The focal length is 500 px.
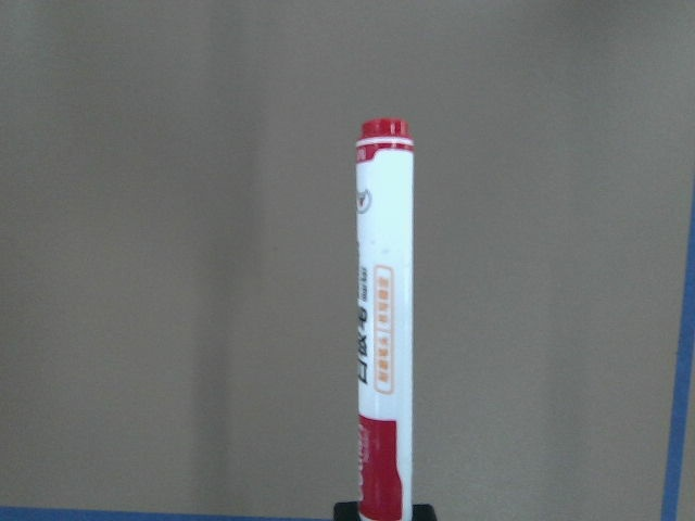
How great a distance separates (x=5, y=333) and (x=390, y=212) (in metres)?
0.226

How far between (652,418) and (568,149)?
0.527 ft

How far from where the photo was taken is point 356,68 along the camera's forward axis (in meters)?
0.259

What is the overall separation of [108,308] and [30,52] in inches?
5.11

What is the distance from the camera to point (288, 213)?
0.855ft

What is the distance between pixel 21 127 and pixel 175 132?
73 millimetres

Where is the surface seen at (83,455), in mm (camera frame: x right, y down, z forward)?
(-136, 99, 258)

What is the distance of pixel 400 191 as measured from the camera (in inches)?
4.90

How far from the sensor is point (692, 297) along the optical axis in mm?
284

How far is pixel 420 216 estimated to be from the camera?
0.267 m

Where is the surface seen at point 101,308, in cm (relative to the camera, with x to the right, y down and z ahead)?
(-12.4, 2.3, 25.4)

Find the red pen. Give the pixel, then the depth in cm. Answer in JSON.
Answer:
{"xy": [383, 325], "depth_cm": 12.7}

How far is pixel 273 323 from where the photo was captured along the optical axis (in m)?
0.264

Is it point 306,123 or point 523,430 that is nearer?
point 306,123

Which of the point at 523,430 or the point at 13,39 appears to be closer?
the point at 13,39

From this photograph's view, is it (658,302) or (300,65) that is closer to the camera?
(300,65)

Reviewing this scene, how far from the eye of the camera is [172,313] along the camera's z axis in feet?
0.846

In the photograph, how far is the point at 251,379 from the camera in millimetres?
264
